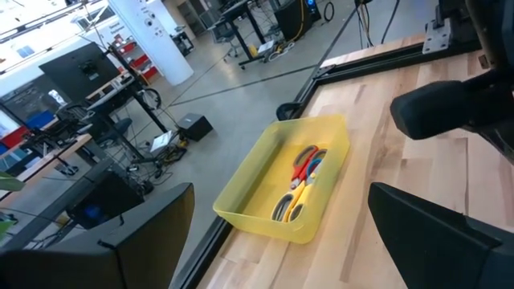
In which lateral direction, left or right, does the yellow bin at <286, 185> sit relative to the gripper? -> Pretty sure it's right.
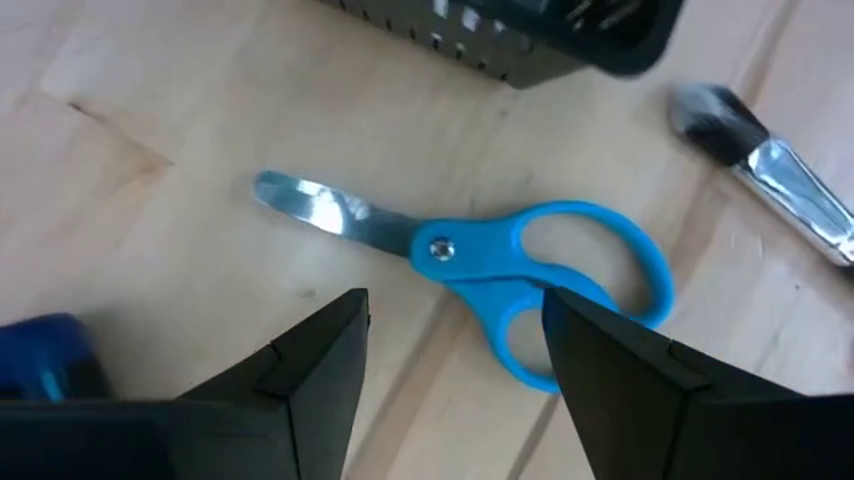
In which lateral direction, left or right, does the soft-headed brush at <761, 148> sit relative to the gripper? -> Pretty sure it's right.
